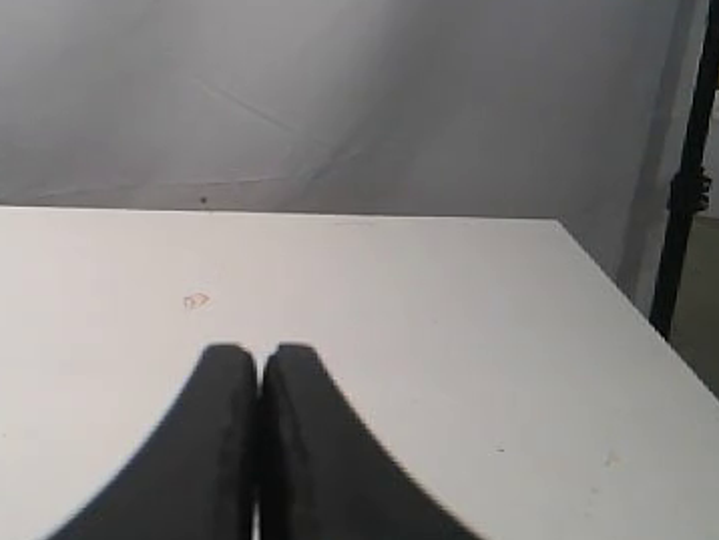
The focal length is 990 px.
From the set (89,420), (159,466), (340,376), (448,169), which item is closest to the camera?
(159,466)

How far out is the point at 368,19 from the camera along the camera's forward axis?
0.957 metres

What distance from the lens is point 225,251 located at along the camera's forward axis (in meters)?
0.661

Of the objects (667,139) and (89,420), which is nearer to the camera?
(89,420)

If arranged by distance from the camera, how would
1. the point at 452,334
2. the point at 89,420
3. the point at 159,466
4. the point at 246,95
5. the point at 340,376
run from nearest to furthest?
the point at 159,466 < the point at 89,420 < the point at 340,376 < the point at 452,334 < the point at 246,95

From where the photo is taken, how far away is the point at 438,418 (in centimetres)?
52.2

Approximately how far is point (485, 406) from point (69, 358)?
0.221 metres

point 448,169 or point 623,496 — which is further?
point 448,169

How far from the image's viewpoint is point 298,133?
0.993 meters

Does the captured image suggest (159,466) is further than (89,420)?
No

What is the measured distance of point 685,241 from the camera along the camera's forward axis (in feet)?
3.543

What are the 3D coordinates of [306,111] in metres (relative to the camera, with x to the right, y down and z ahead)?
(-0.053, -0.159, 0.985)

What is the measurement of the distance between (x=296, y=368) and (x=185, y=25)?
0.861 meters

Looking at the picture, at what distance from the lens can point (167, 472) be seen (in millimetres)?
85

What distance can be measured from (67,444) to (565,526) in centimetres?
22.8

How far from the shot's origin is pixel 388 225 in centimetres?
73.1

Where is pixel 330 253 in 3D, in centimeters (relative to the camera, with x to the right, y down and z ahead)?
(-2.0, -1.1, 67.8)

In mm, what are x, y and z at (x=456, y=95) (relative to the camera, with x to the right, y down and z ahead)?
(98, -177, 1010)

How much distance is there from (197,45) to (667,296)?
565 millimetres

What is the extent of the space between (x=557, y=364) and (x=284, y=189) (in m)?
0.490

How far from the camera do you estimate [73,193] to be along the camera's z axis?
97.4 centimetres

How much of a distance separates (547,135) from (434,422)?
0.595 metres

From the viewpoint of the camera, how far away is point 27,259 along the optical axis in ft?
2.008
